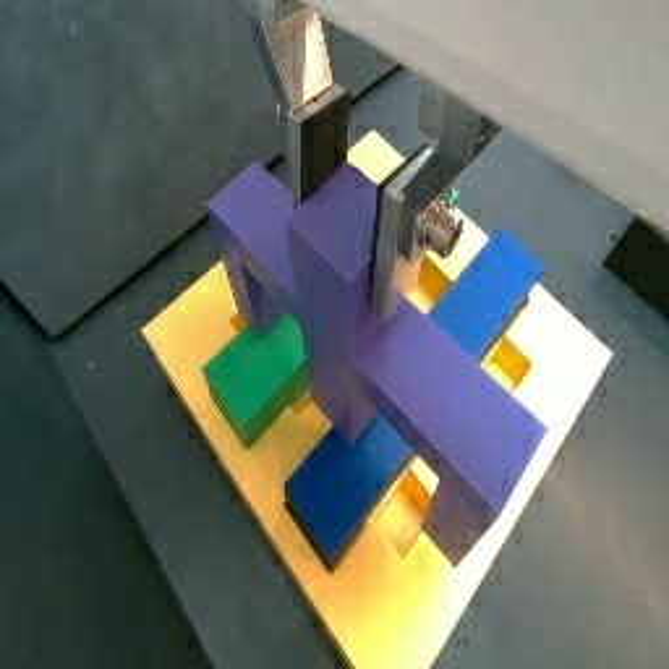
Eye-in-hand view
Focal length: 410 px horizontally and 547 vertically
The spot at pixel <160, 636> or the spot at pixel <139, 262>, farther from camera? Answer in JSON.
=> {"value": "spot at pixel <139, 262>"}
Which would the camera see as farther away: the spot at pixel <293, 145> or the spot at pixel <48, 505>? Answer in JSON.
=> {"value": "spot at pixel <48, 505>"}
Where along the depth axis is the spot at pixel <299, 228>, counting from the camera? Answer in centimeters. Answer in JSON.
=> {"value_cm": 13.7}
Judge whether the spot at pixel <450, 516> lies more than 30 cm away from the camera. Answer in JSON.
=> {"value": false}
